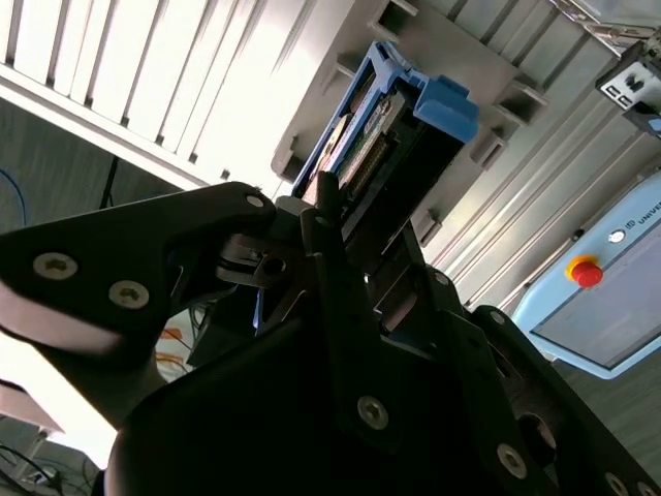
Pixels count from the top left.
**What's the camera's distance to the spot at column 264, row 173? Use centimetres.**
About 46.6 centimeters.

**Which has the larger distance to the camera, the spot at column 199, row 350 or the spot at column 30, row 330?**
The spot at column 199, row 350.

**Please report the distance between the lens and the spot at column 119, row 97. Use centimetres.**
About 42.6 centimeters.

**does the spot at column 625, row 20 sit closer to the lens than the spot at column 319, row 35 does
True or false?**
True.

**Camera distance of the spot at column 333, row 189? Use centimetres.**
About 13.8 centimeters.

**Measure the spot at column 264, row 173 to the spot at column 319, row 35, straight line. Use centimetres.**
About 15.5 centimeters.

